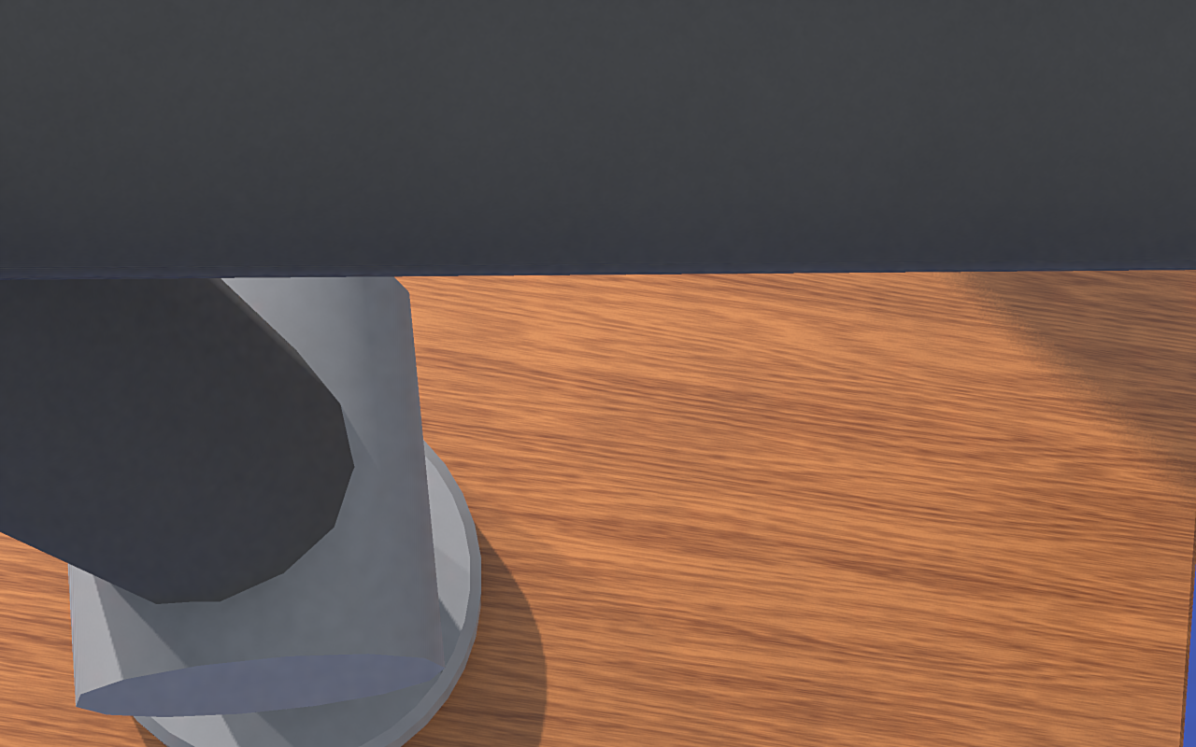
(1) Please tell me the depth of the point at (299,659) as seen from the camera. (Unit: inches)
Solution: 25.9 in.
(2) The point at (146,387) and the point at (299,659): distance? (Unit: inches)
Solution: 6.6 in.
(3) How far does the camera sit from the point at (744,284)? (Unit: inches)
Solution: 36.2 in.
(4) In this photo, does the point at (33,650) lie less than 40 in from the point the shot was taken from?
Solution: Yes.
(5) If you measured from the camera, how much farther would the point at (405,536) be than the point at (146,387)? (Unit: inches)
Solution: 6.9 in.
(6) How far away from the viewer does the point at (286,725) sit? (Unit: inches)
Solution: 32.7 in.
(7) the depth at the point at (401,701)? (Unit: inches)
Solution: 32.9 in.
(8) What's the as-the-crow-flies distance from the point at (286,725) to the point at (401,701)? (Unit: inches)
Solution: 1.6 in.
